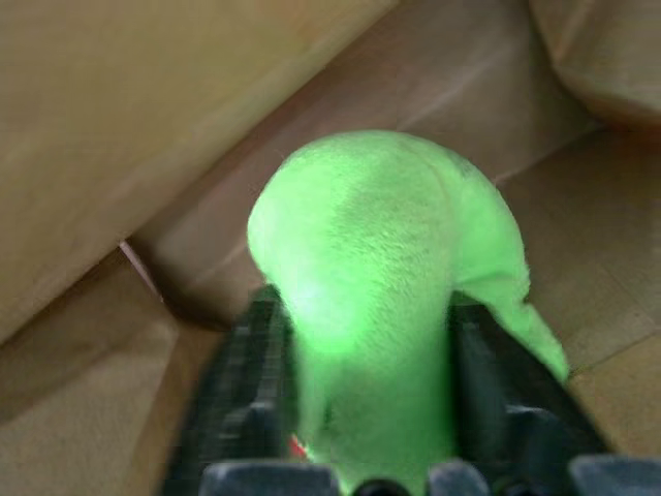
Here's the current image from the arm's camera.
Input: Distance of point (315, 435) from the lens, in m? Digits only.
Output: 0.083
Input: Distance of point (386, 328) from the lens, in m? Digits only.
Output: 0.075
Input: between point (439, 79) and point (276, 339) which is further from camera
Output: point (439, 79)
Input: Estimate how far from the lens the light-green plush toy at pixel (387, 269) is. Give it in m. Digits only.
Output: 0.075
Input: What depth would a depth sensor at the camera report for point (428, 409), in m? Digits only.
Output: 0.081
Input: Say the depth of point (332, 205). Give it in m. Digits only.
Output: 0.080
Input: Depth reading at point (326, 152), in m? Digits only.
Output: 0.088
